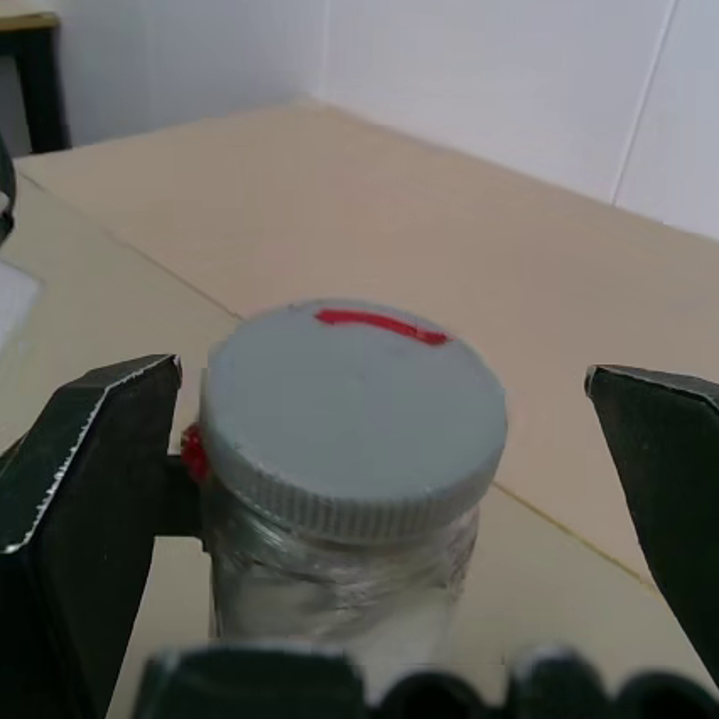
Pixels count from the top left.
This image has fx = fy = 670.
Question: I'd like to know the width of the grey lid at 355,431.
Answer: 40 mm

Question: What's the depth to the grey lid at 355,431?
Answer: 81 mm

